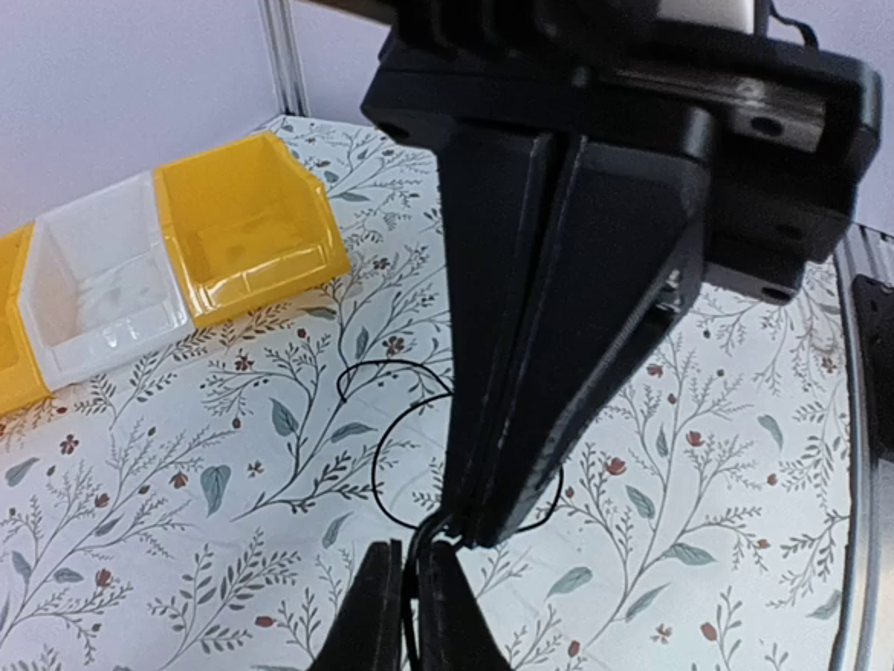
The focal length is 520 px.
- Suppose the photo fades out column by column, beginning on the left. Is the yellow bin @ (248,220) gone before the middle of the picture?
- yes
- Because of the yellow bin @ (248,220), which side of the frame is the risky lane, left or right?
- left
